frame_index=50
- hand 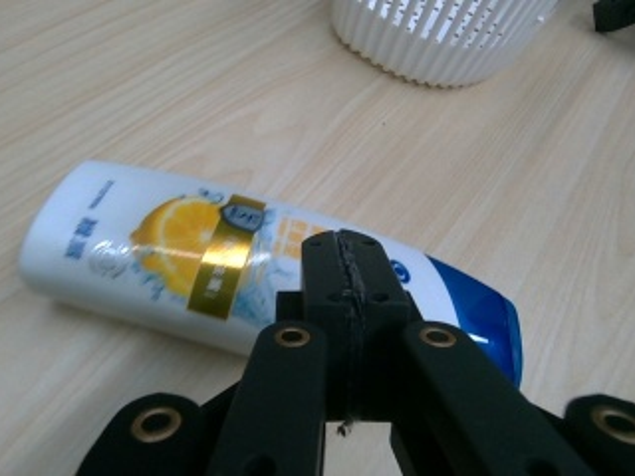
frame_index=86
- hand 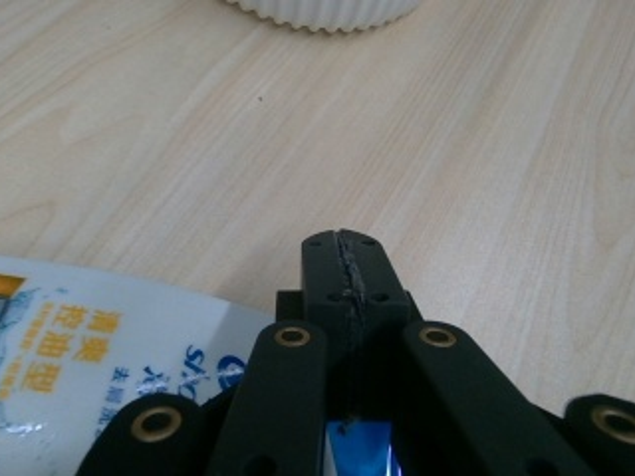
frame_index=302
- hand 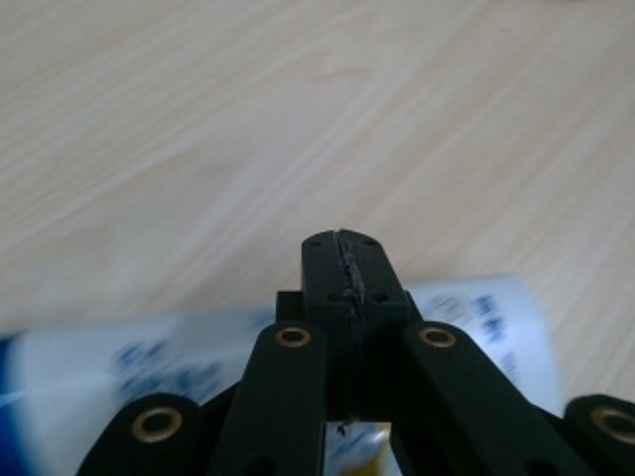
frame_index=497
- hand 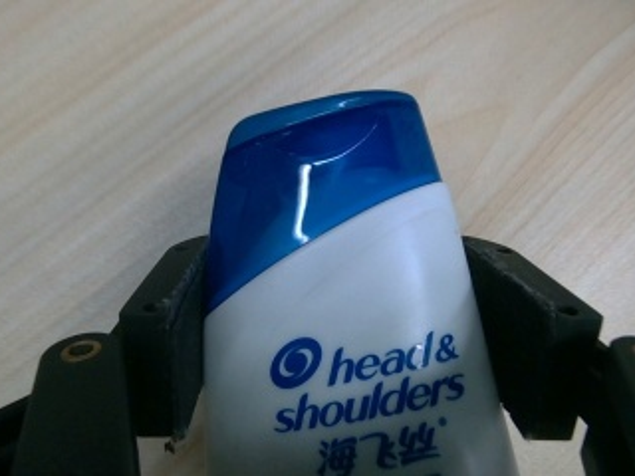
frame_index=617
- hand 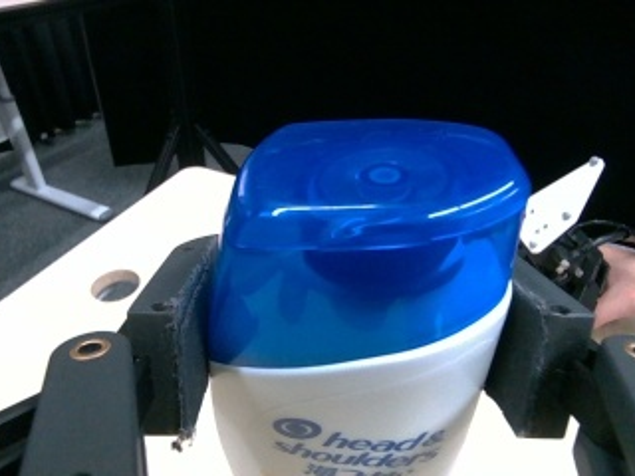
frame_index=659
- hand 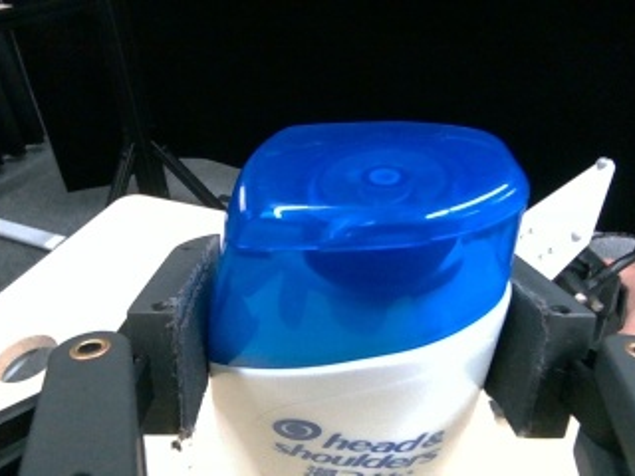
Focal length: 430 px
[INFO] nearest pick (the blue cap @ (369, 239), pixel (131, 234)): blue cap @ (369, 239)
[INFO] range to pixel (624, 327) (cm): 31
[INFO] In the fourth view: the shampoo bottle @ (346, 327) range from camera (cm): 7
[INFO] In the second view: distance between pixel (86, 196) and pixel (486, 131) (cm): 15
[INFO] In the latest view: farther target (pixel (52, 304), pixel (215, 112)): pixel (215, 112)
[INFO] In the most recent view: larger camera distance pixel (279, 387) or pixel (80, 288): pixel (80, 288)
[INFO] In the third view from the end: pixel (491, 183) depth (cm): 12
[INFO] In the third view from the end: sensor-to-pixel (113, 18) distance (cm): 13
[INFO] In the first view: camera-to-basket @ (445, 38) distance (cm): 23
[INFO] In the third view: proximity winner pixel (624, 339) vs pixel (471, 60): pixel (624, 339)
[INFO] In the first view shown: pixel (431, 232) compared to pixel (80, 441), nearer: pixel (80, 441)
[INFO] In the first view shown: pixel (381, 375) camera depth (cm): 8
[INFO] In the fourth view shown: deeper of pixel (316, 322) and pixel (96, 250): pixel (96, 250)
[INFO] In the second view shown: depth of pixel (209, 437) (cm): 6
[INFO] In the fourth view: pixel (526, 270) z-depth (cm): 8
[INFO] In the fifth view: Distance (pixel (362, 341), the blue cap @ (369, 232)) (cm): 2
